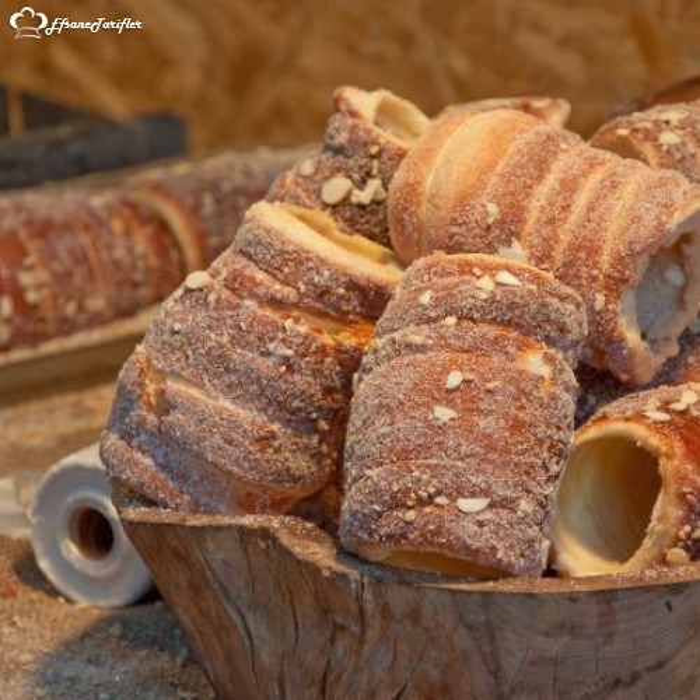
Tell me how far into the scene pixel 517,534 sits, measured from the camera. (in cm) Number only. 70.6
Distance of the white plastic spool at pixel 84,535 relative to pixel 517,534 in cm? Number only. 25.5
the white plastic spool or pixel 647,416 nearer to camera pixel 647,416
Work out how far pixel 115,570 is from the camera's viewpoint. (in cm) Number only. 88.9
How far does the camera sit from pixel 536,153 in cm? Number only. 78.2
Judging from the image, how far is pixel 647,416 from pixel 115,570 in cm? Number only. 24.4
